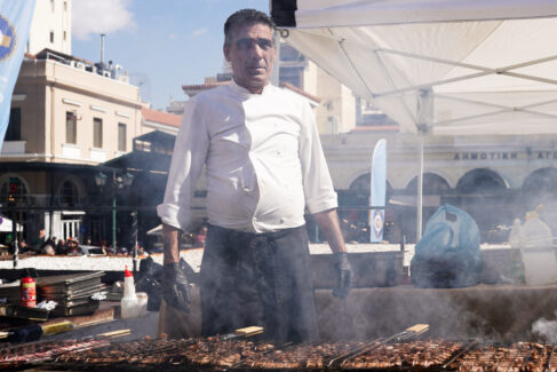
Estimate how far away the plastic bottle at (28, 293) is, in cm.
353.7
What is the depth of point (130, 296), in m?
3.83
